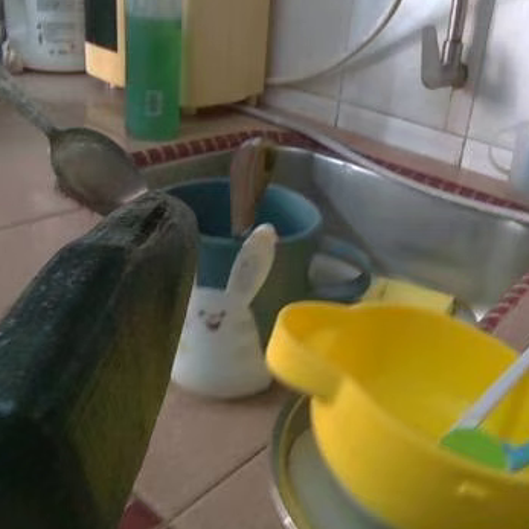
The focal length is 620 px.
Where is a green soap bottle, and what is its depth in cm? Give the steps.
Position in the image: (154, 2)
Edge pixels: (125, 59), (182, 59)
Size in pixels = 182 - 125 = 57 px
Real size ≈ 5.8 cm
Distance from the camera = focal length · real size / size in pixels = 620 · 5.8 / 57 = 63.1 cm
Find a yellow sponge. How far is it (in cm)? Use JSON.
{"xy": [387, 290], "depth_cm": 69.5}
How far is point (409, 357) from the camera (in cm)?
28.3
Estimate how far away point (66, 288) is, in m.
0.07
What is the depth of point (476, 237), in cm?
66.0
